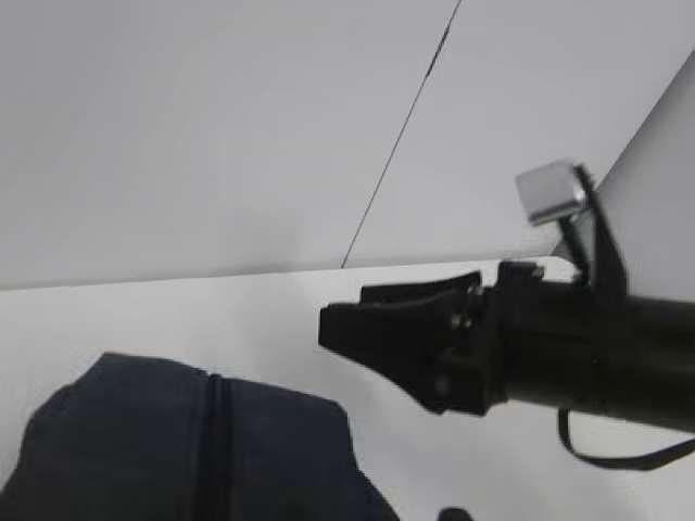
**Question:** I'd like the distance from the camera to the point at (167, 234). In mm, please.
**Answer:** 450

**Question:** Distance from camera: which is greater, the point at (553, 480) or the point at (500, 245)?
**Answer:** point at (500, 245)

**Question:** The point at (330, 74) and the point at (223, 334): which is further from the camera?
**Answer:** point at (223, 334)

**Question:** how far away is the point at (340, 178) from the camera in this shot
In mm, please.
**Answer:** 498

